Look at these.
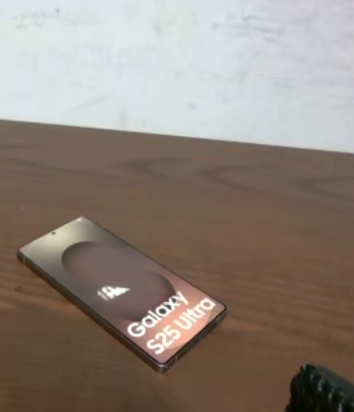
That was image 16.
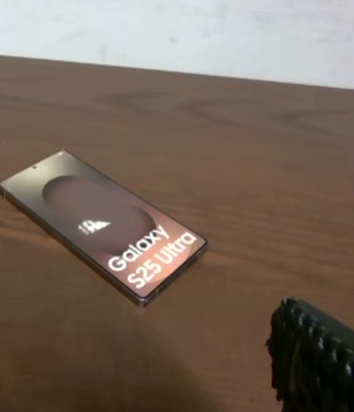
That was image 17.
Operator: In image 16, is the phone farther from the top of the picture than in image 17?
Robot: yes
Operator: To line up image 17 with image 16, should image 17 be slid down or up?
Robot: down
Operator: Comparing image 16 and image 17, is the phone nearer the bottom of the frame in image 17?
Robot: no
